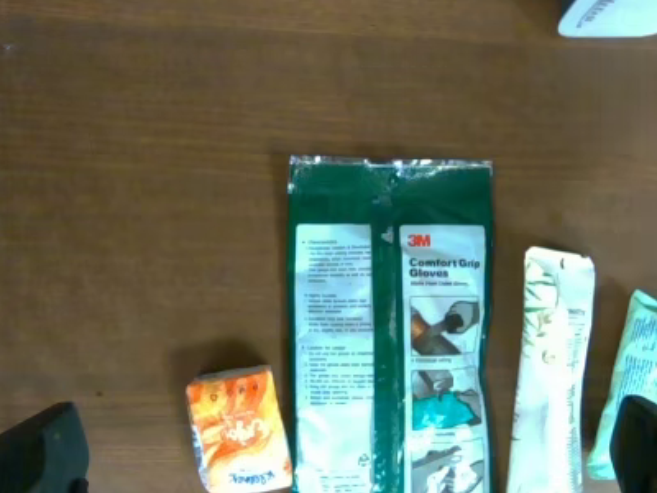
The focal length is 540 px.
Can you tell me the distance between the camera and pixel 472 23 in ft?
1.250

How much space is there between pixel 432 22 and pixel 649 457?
357mm

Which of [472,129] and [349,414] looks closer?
[349,414]

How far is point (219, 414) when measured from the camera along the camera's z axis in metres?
0.332

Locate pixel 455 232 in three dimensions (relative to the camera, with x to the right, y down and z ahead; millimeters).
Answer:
(87, -10, 362)

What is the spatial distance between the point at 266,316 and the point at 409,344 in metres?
0.097

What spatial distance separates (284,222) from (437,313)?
11.9 centimetres

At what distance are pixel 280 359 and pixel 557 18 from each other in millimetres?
318

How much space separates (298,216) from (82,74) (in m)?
0.173

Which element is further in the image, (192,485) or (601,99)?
(601,99)

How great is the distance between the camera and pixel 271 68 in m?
0.371

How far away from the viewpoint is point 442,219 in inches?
14.34

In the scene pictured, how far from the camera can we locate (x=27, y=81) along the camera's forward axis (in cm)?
36.1

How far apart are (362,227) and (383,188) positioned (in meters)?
0.032

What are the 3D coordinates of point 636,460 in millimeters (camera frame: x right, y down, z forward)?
(51, 36, 86)

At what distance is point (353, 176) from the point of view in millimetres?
368

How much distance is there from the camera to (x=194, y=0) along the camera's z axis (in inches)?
14.58

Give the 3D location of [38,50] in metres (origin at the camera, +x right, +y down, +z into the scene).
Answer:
(-0.194, -0.132, 0.363)

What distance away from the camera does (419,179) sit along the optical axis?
0.370m

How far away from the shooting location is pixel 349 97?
374 millimetres

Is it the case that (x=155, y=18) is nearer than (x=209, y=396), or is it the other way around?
(x=209, y=396)
